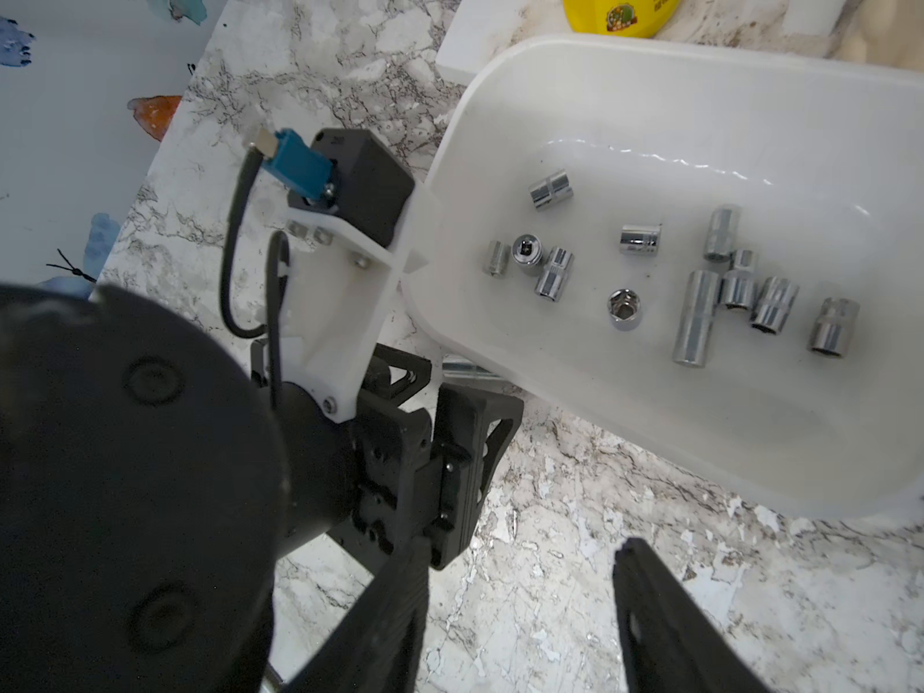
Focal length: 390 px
Relative to the end effector, the box at (733, 55) falls on the right.
The box at (733, 55) appears at a camera distance of 16.9 centimeters.
Looking through the wrist camera, the vertical separation between the gripper's forward line and the box at (733, 55) is 11.7 centimeters up.
